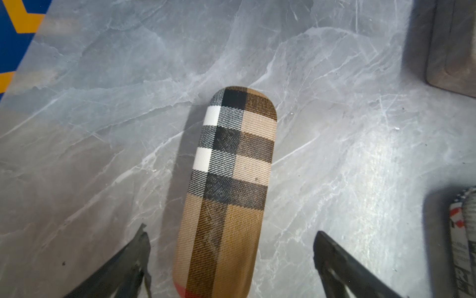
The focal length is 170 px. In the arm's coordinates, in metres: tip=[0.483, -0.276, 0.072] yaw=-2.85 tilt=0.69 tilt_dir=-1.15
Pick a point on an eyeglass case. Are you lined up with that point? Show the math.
Eyeglass case: at (229, 190)
Going straight down, the gripper lands at: (236, 231)
Error right in the picture ≈ -0.005 m
Error up in the picture ≈ 0.025 m
Picture right, in the arm's axes = (cos(yaw), sin(yaw)) = (cos(-2.85), sin(-2.85)) = (-0.958, -0.287)
Picture up, in the arm's axes = (-sin(yaw), cos(yaw)) = (0.287, -0.958)
Move = error right × picture right + error up × picture up = -0.005 × (-0.958, -0.287) + 0.025 × (0.287, -0.958) = (0.012, -0.023) m
Goal = tip + move = (0.483, -0.276) + (0.012, -0.023) = (0.495, -0.299) m
Length of the move = √(0.012² + (-0.023)²) = 0.026 m
Lined up (within 0.02 m)? 0.026 ≥ 0.02, so no
